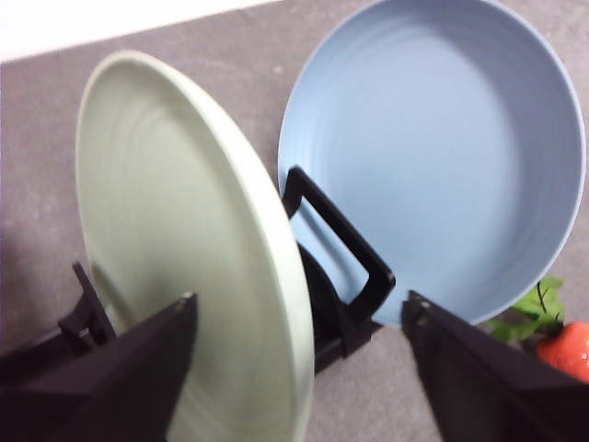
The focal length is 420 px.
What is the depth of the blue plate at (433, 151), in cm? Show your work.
Physical size ~ 19.8 cm
Opposite edges: (344, 22), (535, 282)
Size in pixels = sqrt((535 - 344)**2 + (282 - 22)**2) = 323 px
Distance from the camera = focal length * physical size / size in pixels = 420 * 19.8 / 323 = 25.7 cm
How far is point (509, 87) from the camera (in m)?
0.23
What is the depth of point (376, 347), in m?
0.30
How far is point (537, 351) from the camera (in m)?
0.30
